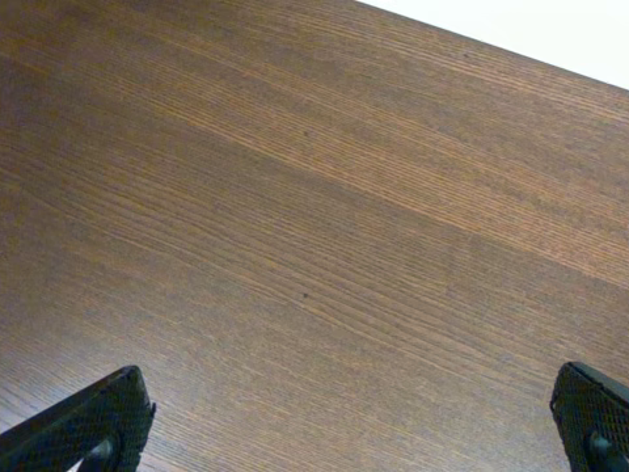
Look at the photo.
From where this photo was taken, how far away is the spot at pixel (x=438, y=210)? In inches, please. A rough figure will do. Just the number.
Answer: 13
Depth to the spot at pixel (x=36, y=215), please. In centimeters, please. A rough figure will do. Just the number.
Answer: 38
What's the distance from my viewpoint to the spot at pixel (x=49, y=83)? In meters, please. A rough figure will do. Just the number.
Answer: 0.39
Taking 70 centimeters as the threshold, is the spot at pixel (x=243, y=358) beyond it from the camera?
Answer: no
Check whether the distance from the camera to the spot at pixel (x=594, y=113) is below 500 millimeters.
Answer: yes
